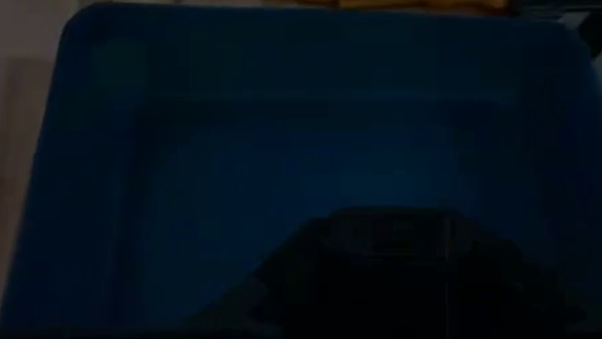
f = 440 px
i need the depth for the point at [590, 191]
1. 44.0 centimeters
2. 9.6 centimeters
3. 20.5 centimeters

3. 20.5 centimeters

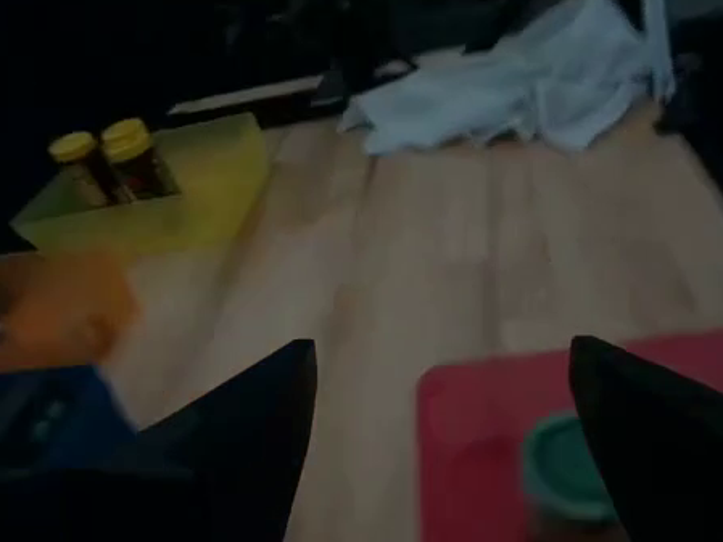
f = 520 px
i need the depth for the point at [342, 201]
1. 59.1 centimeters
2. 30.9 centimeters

1. 59.1 centimeters

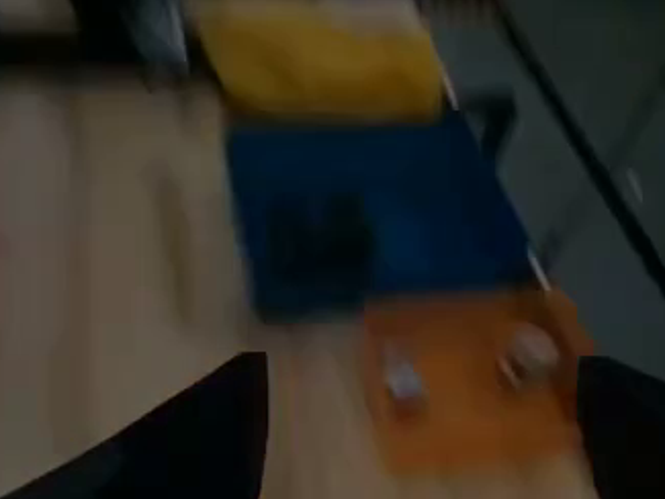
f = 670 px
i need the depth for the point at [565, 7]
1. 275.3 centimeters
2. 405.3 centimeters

1. 275.3 centimeters

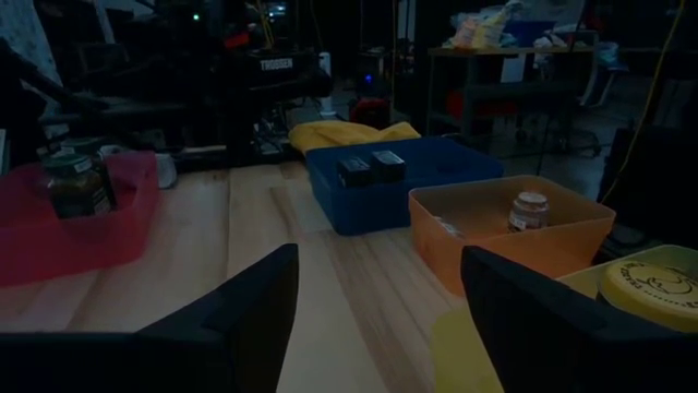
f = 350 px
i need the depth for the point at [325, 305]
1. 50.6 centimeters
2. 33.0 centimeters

2. 33.0 centimeters

